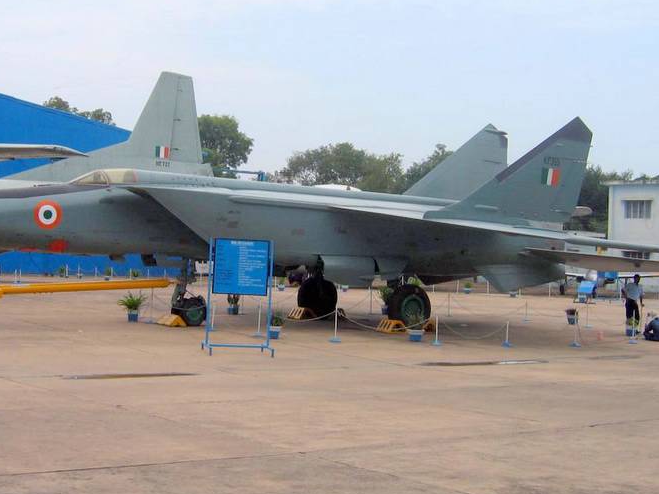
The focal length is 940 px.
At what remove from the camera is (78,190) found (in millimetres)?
16146

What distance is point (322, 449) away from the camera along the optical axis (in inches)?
281

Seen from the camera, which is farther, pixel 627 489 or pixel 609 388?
pixel 609 388

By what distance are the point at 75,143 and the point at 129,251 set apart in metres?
23.2

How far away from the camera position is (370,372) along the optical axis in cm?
1218

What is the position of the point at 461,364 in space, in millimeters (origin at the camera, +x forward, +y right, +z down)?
(13834, 1893, 1687)

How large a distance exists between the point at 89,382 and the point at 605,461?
5.26 metres

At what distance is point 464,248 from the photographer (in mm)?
18804

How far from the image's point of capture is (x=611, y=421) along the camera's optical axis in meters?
9.17

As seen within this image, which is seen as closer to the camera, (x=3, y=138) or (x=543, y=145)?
(x=543, y=145)

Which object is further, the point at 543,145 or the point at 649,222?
the point at 649,222

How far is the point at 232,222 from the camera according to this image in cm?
1690

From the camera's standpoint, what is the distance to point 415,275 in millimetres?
19791

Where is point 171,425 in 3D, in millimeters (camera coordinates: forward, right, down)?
(7681, -1292, 1457)

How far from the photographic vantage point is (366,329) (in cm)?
1897

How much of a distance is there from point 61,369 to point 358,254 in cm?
833

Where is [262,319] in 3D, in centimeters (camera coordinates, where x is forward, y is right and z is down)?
(1912, -137, 147)

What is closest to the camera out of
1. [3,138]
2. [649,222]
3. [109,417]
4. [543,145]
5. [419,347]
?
[109,417]

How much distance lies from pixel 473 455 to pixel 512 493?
112 centimetres

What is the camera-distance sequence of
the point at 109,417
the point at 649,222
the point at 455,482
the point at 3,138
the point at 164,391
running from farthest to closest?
the point at 649,222 → the point at 3,138 → the point at 164,391 → the point at 109,417 → the point at 455,482

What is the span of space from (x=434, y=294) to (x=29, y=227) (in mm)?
21669

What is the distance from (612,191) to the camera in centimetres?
5981

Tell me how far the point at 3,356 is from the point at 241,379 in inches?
124
